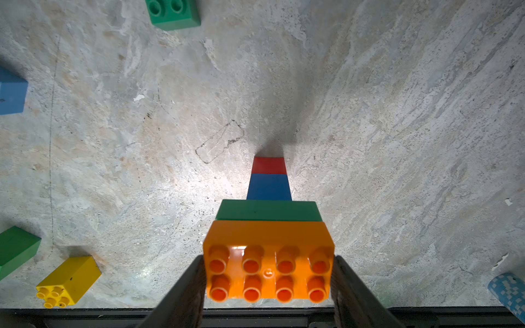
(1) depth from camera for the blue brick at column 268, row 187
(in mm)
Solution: 152
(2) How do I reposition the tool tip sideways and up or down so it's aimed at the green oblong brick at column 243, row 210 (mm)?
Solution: left: 15; up: 15
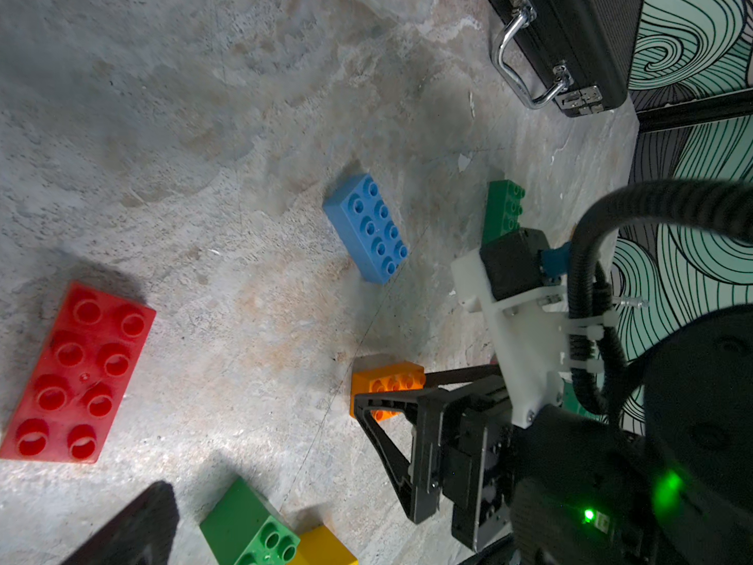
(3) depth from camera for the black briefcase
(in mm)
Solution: 311
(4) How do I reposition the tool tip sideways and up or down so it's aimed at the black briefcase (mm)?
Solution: right: 205; up: 153
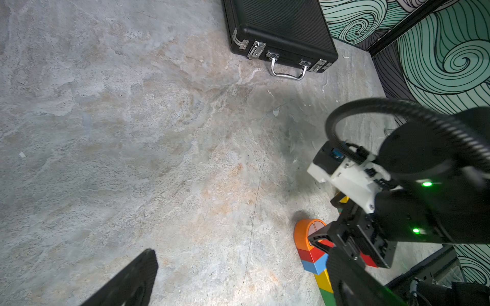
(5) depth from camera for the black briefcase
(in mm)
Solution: 380
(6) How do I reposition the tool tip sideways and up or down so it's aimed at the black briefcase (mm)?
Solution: right: 80; up: 148
